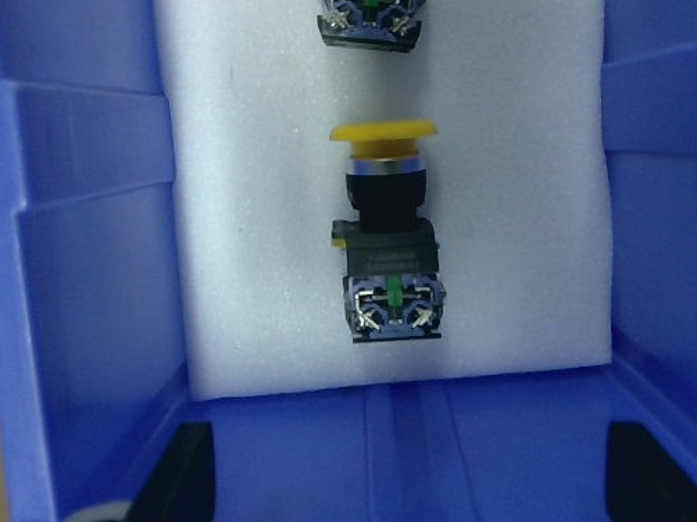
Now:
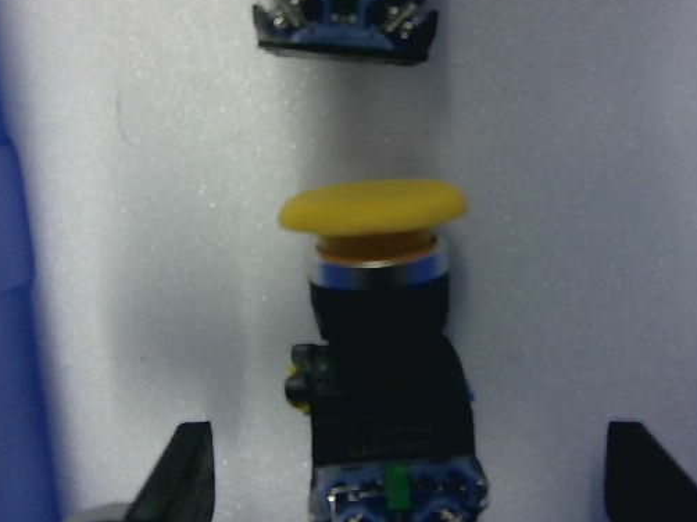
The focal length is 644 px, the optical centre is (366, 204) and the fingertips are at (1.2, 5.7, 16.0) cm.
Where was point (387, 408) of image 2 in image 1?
[389, 245]
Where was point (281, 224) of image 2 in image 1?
[328, 140]
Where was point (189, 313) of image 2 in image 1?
[270, 202]
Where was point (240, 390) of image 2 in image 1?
[300, 251]
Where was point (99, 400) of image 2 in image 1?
[212, 256]
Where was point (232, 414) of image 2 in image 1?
[294, 266]
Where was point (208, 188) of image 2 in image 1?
[283, 124]
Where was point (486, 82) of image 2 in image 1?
[452, 63]
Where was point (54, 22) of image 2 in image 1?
[194, 23]
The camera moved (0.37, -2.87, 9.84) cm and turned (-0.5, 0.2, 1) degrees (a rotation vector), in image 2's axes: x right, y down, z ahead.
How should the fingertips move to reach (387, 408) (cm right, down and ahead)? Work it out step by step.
In image 1: (389, 245)
Lens distortion: small
With the camera's turn undone = (389, 245) rotated by (0.5, -0.2, -1) degrees = (387, 239)
Disparity in y = 239 - 408 = -169 px
Pixels from centre = 239 - 204 = 35 px
Depth = (focal length * move down - pixels from centre * move ahead) / disparity = (644 * (-2.87) - 35 * 9.84) / (-169) = (-1848.28 - 344.4) / (-169) = -2192.68 / (-169) = 13.0 cm
Right of the camera = (x - centre x) * depth / focal length = (387 - 366) * 13.0 / 644 = 0.4 cm
Down from the camera = (y - centre y) * depth / focal length = (408 - 204) * 13.0 / 644 = 4.1 cm
Offset = (right, down, depth) - fingertips = (0.4, 4.1, 13.0) - (1.2, 5.7, 16.0) = (-0.8, -1.6, -3.0) cm
Between the fingers? no
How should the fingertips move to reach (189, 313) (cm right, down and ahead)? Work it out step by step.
In image 1: (270, 202)
Lens distortion: small
With the camera's turn undone = (270, 202) rotated by (0.5, -0.2, -1) degrees = (268, 198)
Disparity in y = 198 - 313 = -115 px
Pixels from centre = 198 - 204 = -6 px
Depth = (focal length * move down - pixels from centre * move ahead) / disparity = (644 * (-2.87) - (-6) * 9.84) / (-115) = (-1848.28 - (-59.04)) / (-115) = -1789.24 / (-115) = 15.6 cm
Right of the camera = (x - centre x) * depth / focal length = (189 - 366) * 15.6 / 644 = -4.3 cm
Down from the camera = (y - centre y) * depth / focal length = (313 - 204) * 15.6 / 644 = 2.6 cm
Offset = (right, down, depth) - fingertips = (-4.3, 2.6, 15.6) - (1.2, 5.7, 16.0) = (-5.5, -3.1, -0.4) cm
Between the fingers? no
